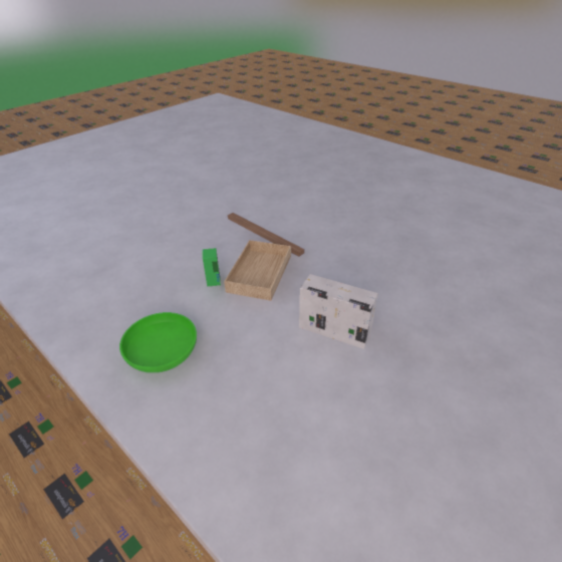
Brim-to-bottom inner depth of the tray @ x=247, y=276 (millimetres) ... 24
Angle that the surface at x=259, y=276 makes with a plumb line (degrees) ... 90
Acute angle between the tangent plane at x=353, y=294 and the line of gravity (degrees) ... 90
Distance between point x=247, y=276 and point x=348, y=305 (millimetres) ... 237
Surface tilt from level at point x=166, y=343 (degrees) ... 0
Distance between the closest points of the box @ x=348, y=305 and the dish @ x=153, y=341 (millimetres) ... 158
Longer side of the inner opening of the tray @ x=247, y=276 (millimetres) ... 126
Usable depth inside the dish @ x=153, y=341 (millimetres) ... 15
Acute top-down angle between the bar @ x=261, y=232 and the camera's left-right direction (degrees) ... 43
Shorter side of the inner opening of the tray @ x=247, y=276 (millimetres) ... 79
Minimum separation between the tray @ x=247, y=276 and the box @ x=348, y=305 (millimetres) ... 68
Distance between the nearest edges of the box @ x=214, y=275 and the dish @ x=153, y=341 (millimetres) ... 93
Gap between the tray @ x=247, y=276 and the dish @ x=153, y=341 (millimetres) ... 95
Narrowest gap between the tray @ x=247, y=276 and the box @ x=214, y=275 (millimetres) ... 15
